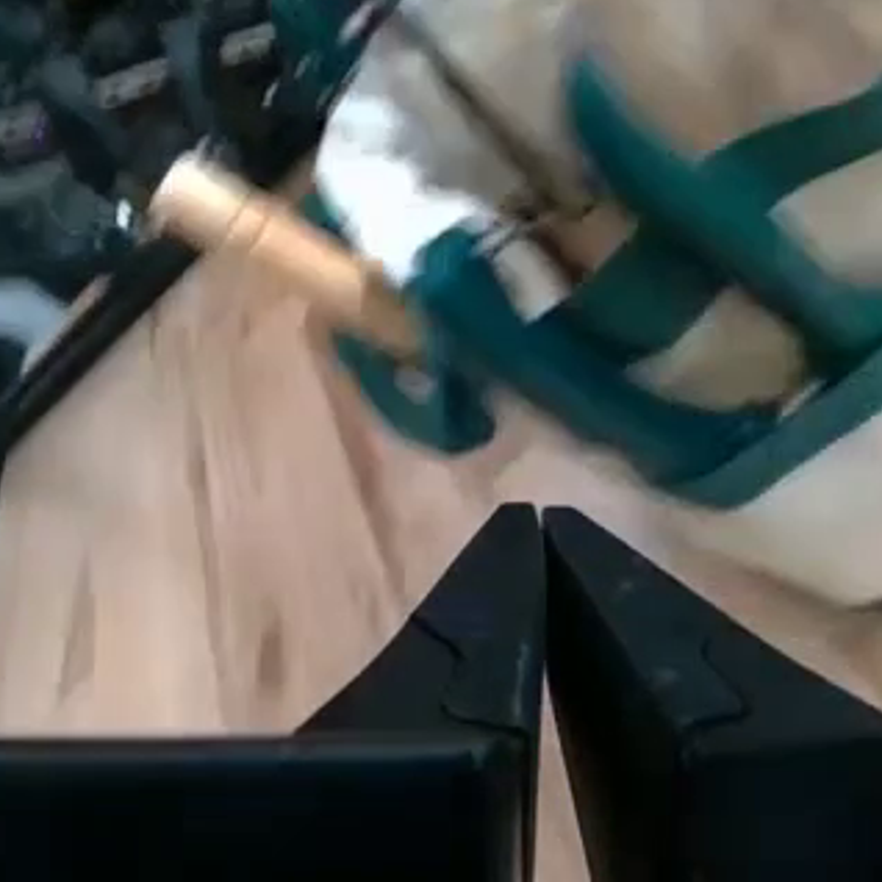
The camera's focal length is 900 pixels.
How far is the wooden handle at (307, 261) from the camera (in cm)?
23.0
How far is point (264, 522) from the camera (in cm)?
44.7
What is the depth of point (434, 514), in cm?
37.0
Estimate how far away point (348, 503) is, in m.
0.413
